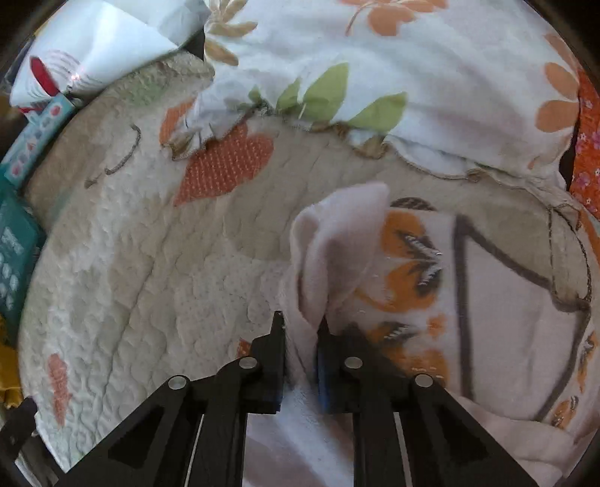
Report the depth value at the small pale pink garment seen at (487,299). Use cm. Just the number. Answer: 11
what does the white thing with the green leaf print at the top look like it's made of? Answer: it looks like it's made of soft fabric.
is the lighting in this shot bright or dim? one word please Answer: dim
distance from camera to the quilted heart-patterned mat seen at (149,281) in cm? Just the number. Answer: 15
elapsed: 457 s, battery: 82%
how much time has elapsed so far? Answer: 457 seconds have elapsed.
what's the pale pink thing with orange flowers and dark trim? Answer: it looks like a garment, with part of it bunched up between the gripper's jaws.
